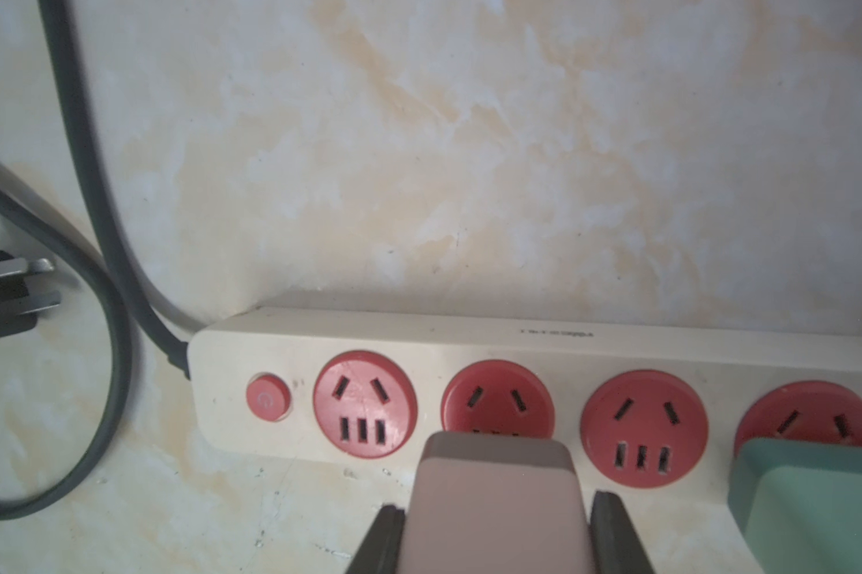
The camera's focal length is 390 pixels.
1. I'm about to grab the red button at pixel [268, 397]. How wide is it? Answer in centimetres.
1.6 centimetres
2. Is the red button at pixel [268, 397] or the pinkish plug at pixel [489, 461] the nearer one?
the pinkish plug
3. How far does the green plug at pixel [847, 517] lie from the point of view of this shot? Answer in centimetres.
8.9 centimetres
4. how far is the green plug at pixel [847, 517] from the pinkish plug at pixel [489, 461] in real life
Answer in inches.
3.3 inches
